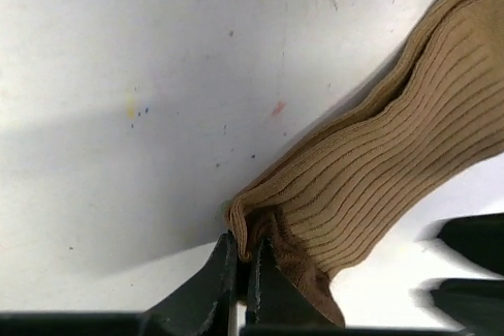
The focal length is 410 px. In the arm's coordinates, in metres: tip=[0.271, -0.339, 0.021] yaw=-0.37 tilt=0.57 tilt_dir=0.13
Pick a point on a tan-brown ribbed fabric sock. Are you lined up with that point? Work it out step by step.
Tan-brown ribbed fabric sock: at (502, 50)
Spot straight below the gripper: (237, 228)
Offset right in the picture: about 0.106 m
Offset up in the picture: about 0.058 m
Picture right, in the arm's axes = (cos(yaw), sin(yaw)) = (cos(-0.37), sin(-0.37)) = (0.932, -0.362)
Picture up, in the arm's axes = (-sin(yaw), cos(yaw)) = (0.362, 0.932)
Move = offset right * picture right + offset up * picture up = 0.106 * (0.932, -0.362) + 0.058 * (0.362, 0.932) = (0.120, 0.016) m
Target = tip + move = (0.271, -0.339) + (0.120, 0.016) = (0.391, -0.323) m
Distance to move = sqrt(0.120^2 + 0.016^2) = 0.121 m
Lined up (within 0.02 m)? 0.121 >= 0.02, so no
